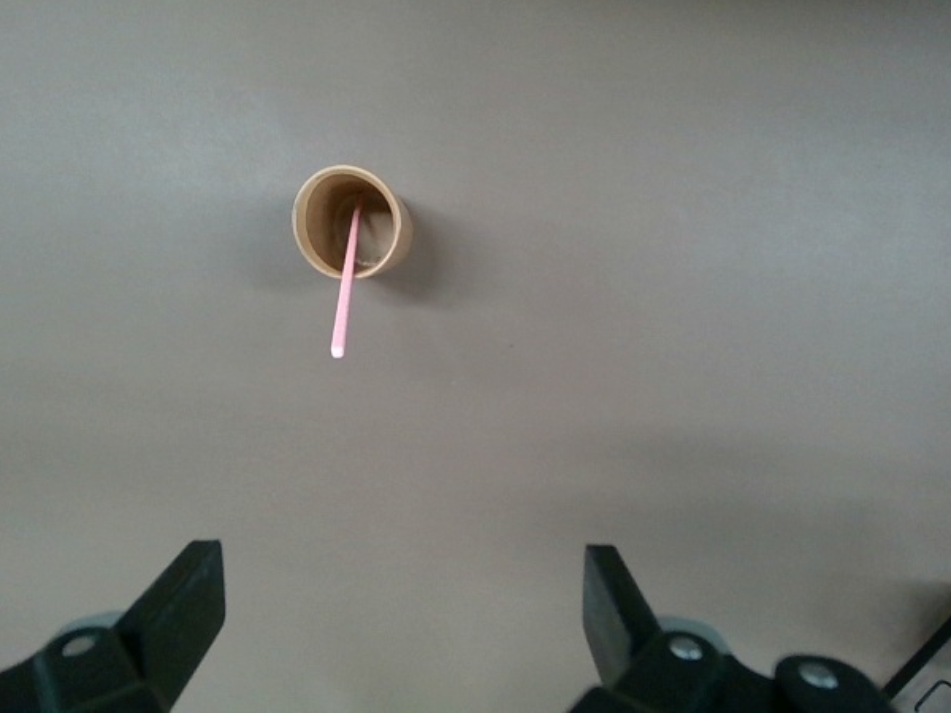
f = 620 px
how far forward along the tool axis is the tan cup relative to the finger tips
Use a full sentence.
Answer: Along the tool axis, the tan cup sits beyond the tool tip by 34.9 centimetres.
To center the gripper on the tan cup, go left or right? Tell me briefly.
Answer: The tan cup lies to the gripper's left.
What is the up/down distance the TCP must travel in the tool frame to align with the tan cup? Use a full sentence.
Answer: From the hand camera's perspective, the tan cup is offset from the gripper centerline by 13.2 centimetres up.
